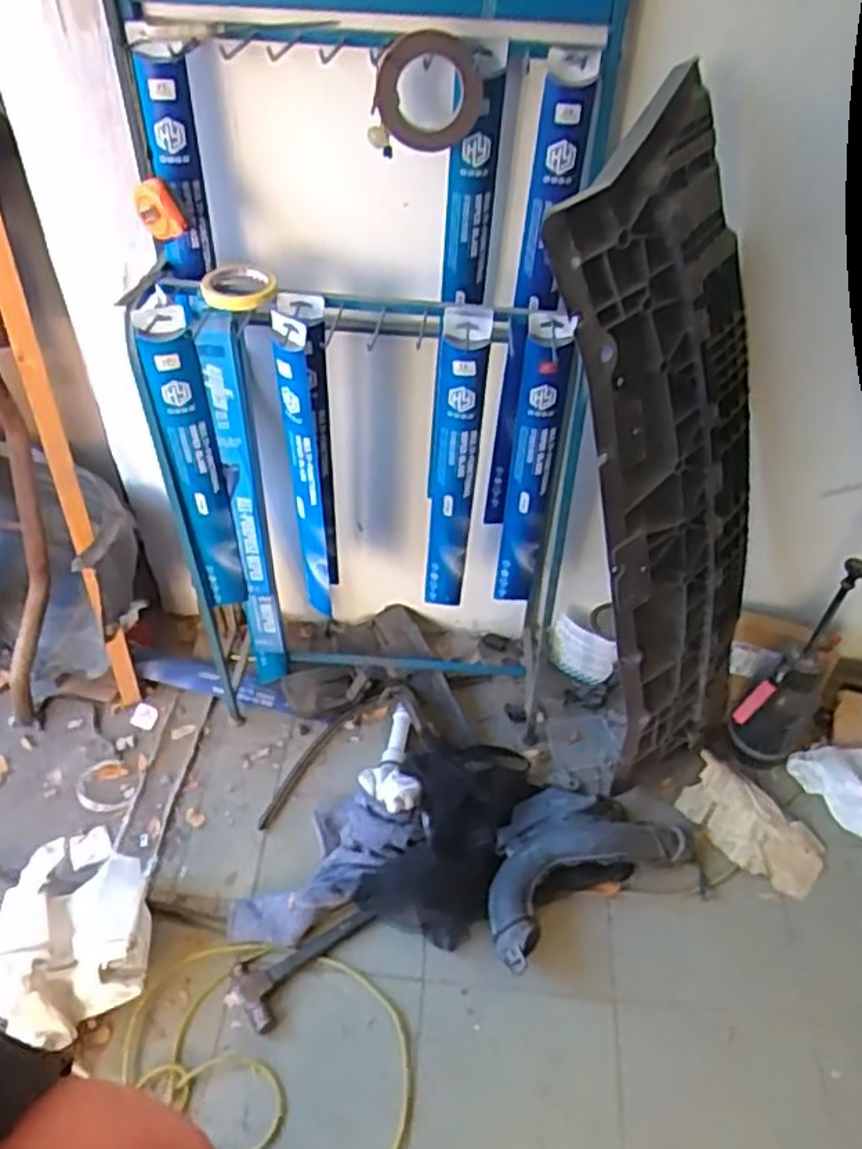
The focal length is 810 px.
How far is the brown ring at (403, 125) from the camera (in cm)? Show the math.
Opposite edges: (427, 29), (427, 153)
Real size ≈ 15.2 cm
Size in pixels = 153 − 29 = 124 px
Depth = focal length × real size / size in pixels = 810 × 15.2 / 124 = 99.3 cm
